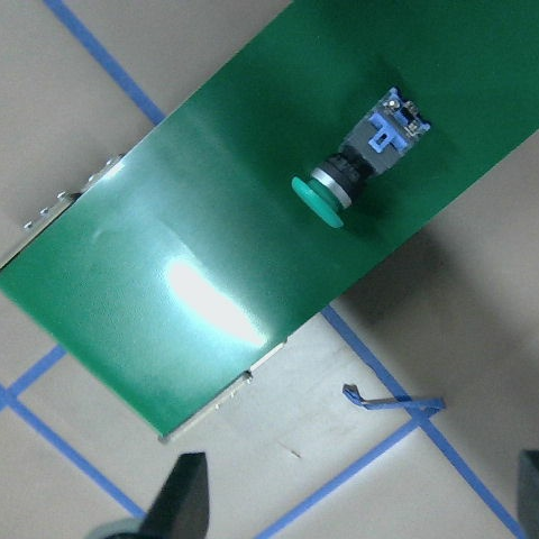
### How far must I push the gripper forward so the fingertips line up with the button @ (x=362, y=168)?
6.4in.

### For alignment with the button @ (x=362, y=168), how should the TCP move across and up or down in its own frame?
Right 0.4in; up 4.0in.

